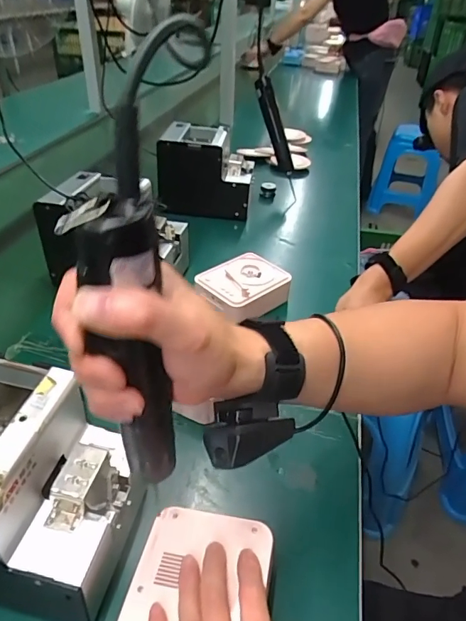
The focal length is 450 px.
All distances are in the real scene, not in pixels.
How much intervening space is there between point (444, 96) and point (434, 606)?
3.387 feet

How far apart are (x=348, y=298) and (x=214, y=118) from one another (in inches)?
61.93

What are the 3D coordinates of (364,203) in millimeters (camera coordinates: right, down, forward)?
(782, -635, 2659)

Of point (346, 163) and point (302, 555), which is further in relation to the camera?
point (346, 163)

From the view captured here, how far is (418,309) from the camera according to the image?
1.231ft

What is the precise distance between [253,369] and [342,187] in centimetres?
88.4

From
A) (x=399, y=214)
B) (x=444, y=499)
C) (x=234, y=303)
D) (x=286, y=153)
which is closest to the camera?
(x=234, y=303)

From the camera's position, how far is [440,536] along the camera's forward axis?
113.7 cm

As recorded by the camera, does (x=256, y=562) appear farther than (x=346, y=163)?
No

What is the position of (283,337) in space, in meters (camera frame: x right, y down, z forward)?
(0.034, 0.018, 0.301)

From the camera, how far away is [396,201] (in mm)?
2679

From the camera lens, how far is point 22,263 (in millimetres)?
751

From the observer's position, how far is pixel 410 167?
261.6 cm

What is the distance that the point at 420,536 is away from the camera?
115.1 cm

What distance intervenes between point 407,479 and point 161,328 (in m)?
1.054

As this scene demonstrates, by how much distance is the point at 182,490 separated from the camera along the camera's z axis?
0.439 metres

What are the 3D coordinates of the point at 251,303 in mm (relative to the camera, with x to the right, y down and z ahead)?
(25, -9, 626)

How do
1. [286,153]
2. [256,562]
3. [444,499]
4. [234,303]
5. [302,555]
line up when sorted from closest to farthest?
[256,562] < [302,555] < [234,303] < [286,153] < [444,499]

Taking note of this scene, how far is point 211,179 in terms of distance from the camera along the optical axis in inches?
33.83

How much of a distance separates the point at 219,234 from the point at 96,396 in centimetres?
64.8

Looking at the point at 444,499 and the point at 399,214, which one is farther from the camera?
the point at 399,214

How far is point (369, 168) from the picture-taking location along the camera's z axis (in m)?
2.560

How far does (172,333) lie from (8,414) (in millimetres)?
266
